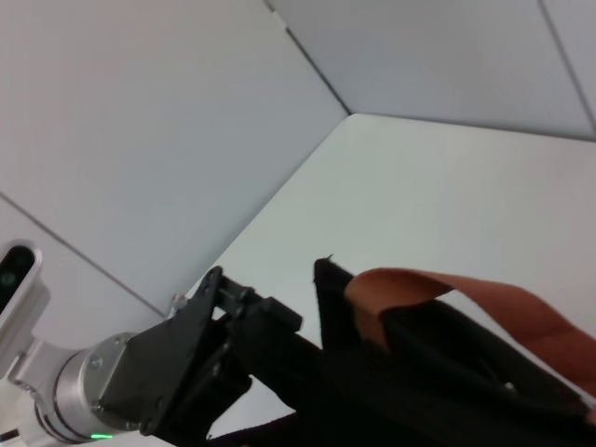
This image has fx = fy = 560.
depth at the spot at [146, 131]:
28.2 in
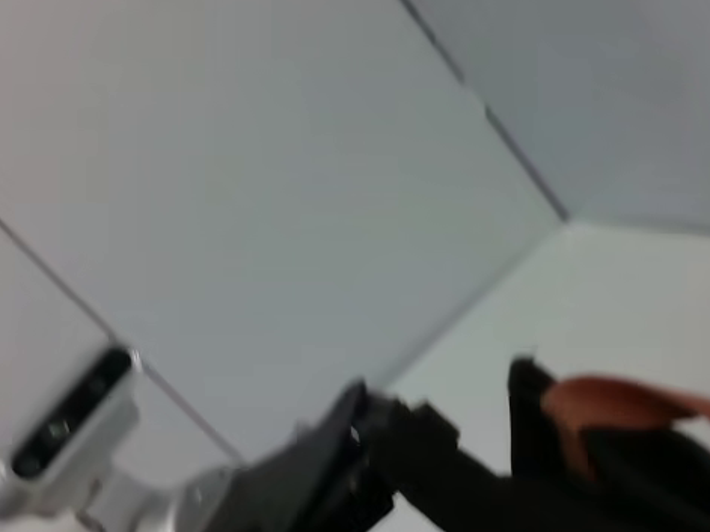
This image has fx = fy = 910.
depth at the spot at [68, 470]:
15.3 in
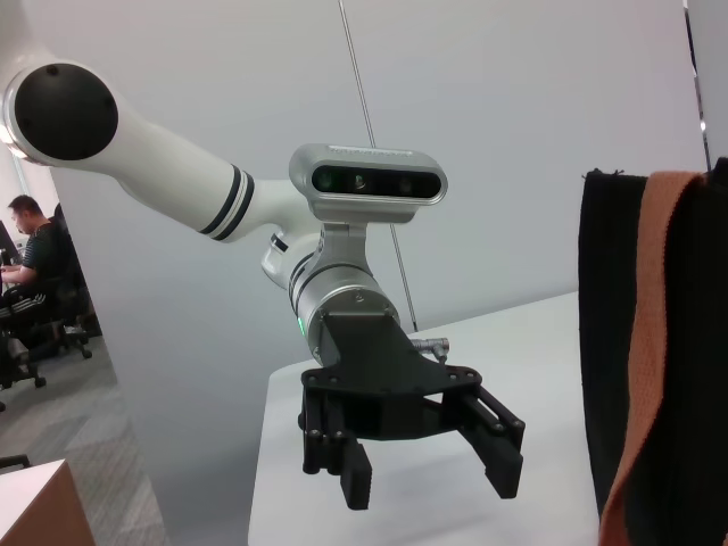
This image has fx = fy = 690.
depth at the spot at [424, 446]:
22.0 in
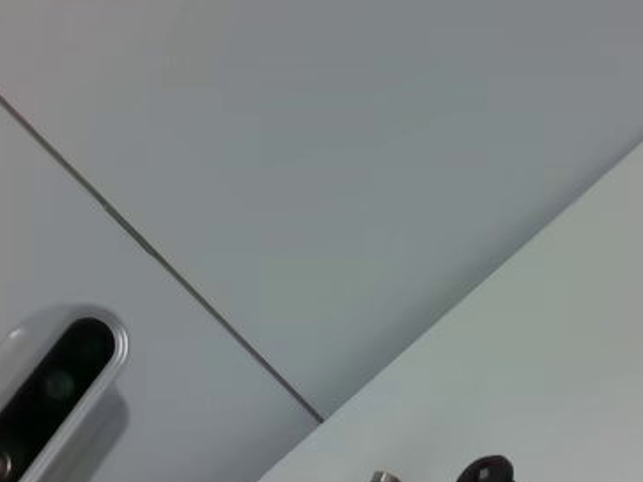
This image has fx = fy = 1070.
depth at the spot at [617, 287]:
25.3 in
